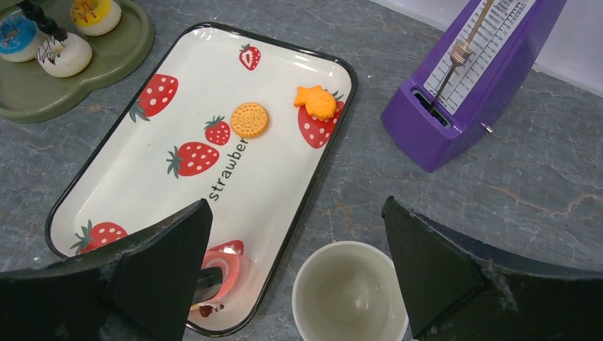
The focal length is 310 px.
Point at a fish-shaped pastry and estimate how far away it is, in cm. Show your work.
Location: (315, 97)
Opposite edges: (310, 115), (321, 87)
Apparent size = sqrt((321 - 310)**2 + (115 - 87)**2) = 30 px
Real size ~ 3.7 cm
Depth = focal length * real size / apparent size = 310 * 3.7 / 30 = 38.2 cm
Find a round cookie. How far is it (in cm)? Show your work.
Location: (249, 118)
Opposite edges: (230, 120), (269, 120)
Apparent size = 269 - 230 = 39 px
Real size ~ 4.8 cm
Depth = focal length * real size / apparent size = 310 * 4.8 / 39 = 38.2 cm
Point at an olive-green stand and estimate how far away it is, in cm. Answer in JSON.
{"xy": [38, 96], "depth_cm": 42.0}
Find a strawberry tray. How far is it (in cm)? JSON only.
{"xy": [170, 158], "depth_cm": 37.7}
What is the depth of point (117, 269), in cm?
7.3
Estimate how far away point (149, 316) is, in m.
0.088
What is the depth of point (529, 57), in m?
0.242
